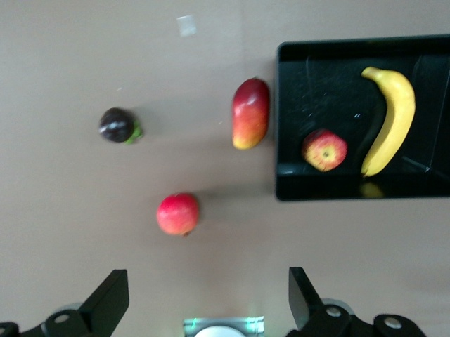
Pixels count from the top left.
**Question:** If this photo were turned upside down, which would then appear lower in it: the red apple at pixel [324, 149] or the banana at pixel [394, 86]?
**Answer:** the banana

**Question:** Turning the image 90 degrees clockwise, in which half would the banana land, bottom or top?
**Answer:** bottom

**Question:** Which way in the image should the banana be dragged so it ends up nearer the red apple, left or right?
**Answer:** left

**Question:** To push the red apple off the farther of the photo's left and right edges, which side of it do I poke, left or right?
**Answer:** right

